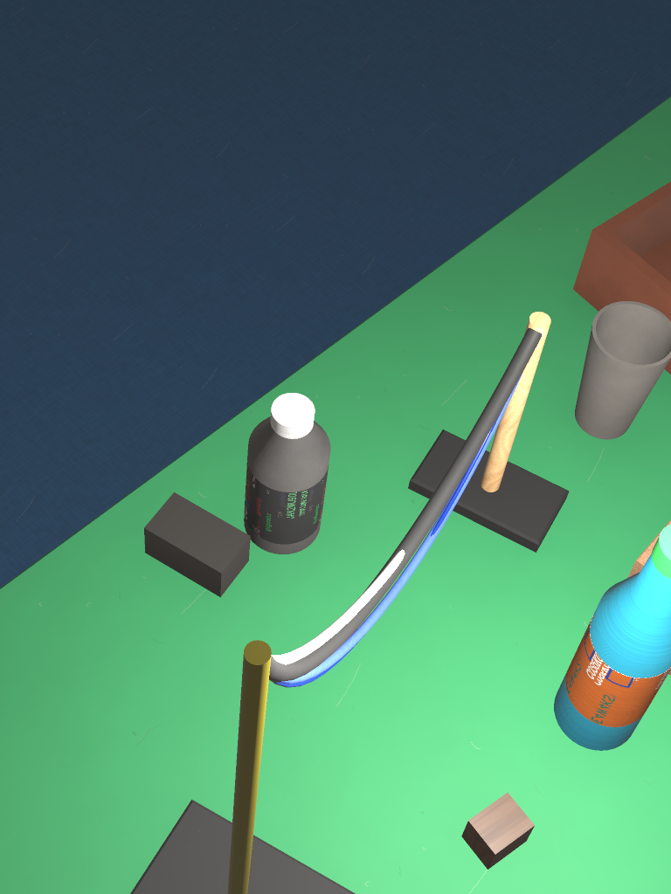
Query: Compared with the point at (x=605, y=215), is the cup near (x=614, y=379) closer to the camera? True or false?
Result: True.
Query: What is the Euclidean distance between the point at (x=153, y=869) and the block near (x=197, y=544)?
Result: ~23.5 centimetres.
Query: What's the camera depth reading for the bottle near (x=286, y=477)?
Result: ~101.9 centimetres.
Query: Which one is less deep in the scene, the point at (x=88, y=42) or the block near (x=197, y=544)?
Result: The block near (x=197, y=544).
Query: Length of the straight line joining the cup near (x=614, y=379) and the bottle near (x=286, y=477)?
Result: ~27.5 centimetres.
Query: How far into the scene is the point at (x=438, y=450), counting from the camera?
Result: ~115.1 centimetres.
